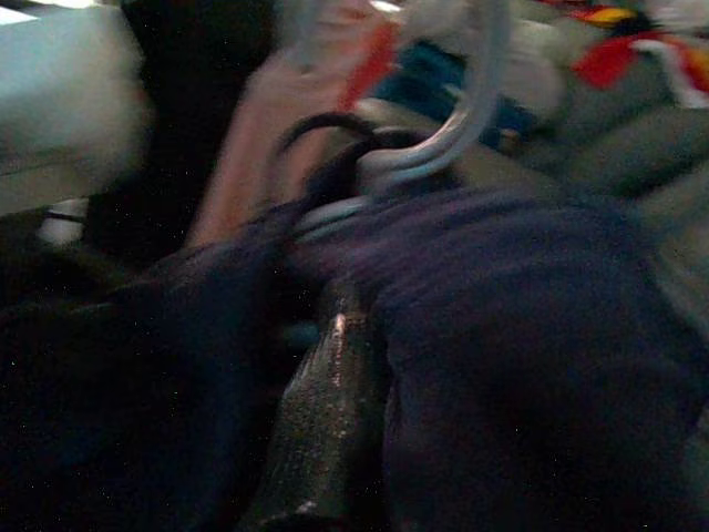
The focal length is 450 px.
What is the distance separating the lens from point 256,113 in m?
0.491

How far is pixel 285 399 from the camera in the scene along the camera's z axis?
6.6 cm

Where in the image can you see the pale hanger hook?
(465, 110)

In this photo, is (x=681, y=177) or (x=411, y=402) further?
(x=681, y=177)

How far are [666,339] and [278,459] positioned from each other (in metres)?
0.055

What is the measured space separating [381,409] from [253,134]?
0.484m

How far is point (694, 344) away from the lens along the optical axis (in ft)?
0.220

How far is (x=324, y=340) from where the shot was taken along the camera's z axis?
0.070 meters

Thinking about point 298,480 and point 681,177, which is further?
point 681,177

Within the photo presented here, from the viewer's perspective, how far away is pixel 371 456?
5.7cm

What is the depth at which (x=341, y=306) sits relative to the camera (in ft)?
0.243

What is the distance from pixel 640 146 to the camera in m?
0.954

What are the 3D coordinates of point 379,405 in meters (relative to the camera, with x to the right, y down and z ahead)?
(0.003, 0.019, 0.061)

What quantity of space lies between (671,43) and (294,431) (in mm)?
1240

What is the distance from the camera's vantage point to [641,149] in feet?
3.124

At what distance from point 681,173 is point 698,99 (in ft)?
0.542

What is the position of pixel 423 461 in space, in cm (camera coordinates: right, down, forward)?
(0.9, 2.5, 5.7)
